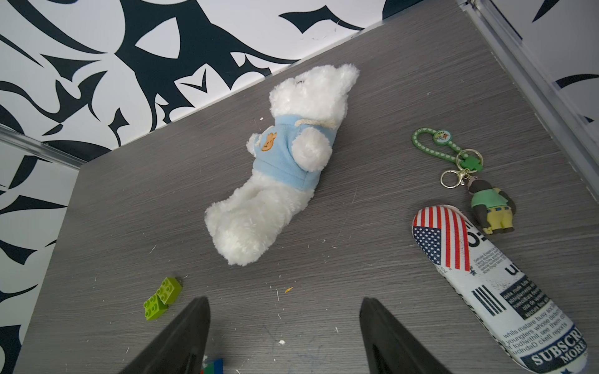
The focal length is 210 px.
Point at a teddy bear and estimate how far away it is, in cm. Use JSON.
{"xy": [246, 220], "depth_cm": 23.5}
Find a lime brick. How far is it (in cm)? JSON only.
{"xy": [169, 290], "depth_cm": 38.1}
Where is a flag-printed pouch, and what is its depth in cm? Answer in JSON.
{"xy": [533, 330], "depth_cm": 18.9}
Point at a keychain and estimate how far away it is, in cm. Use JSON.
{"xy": [494, 207], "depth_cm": 23.8}
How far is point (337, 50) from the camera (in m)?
0.462
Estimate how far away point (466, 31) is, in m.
0.354
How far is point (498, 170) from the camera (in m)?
0.266
